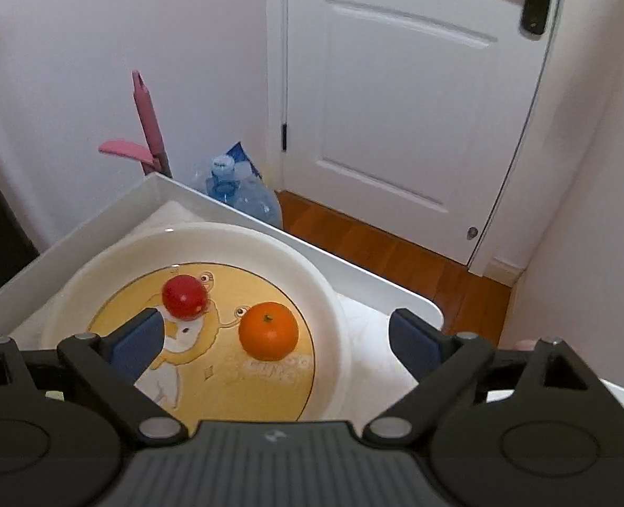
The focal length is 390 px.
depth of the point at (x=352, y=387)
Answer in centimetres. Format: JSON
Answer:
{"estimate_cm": 25}
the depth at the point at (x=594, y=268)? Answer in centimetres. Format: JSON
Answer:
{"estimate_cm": 60}
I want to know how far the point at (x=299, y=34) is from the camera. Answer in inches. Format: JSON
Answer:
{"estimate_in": 41}
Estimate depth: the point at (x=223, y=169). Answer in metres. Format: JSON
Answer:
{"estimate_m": 0.84}
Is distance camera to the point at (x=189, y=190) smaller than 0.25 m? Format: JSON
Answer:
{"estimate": false}
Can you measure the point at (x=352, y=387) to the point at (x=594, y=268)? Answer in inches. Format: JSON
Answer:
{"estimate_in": 25}
